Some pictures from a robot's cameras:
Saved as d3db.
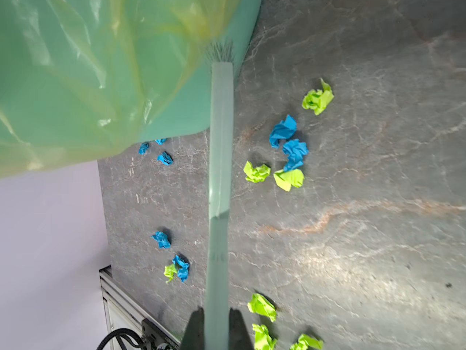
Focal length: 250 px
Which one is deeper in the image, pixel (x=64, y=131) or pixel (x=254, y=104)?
pixel (x=254, y=104)
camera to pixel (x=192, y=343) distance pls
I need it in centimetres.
7.2 cm
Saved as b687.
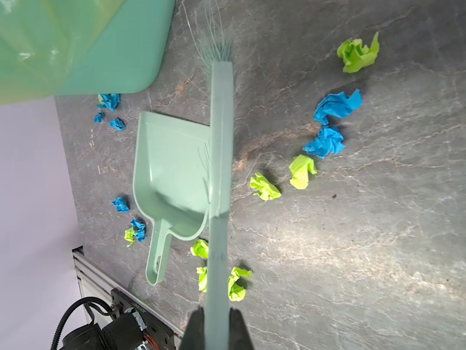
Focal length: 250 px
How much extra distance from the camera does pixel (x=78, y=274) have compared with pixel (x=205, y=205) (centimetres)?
35.8 cm
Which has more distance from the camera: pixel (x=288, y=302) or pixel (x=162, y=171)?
pixel (x=162, y=171)
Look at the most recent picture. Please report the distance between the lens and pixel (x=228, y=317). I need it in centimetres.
8.3 cm
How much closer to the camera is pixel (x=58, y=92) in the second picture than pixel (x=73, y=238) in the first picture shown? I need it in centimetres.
35.7 cm
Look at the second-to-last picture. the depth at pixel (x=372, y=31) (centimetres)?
19.0 cm
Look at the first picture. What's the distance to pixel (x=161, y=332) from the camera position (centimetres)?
46.6 cm
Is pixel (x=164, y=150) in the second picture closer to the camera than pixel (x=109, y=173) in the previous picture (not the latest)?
yep
